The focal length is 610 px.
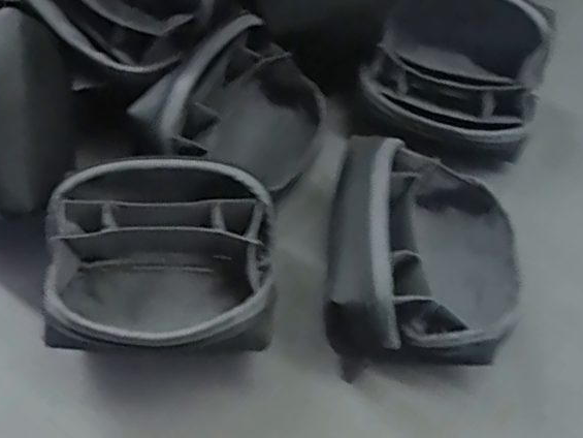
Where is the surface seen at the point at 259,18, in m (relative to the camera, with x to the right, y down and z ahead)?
(-0.029, -0.182, 0.556)

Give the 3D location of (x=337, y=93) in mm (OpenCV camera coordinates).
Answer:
(49, -133, 647)

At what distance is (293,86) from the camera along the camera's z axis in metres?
0.63

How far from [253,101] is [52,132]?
0.20 metres

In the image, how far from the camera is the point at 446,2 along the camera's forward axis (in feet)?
2.45

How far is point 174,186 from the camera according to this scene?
0.46 meters

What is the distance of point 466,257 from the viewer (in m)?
0.52

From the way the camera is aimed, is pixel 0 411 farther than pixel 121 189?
Yes

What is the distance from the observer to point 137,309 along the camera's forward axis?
480 mm

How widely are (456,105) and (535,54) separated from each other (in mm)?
82

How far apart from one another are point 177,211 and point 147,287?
68mm

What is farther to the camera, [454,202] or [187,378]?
[454,202]

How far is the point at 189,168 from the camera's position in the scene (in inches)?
18.26

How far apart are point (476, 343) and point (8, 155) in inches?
14.78

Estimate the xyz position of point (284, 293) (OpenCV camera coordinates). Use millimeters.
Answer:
(-6, 61, 498)

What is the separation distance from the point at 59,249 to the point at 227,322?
13.5 cm

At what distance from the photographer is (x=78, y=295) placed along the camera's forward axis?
1.568 feet

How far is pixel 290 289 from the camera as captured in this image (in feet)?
1.65

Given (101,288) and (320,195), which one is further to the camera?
(320,195)

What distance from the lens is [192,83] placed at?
1.633ft

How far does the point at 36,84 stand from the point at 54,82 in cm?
2.5
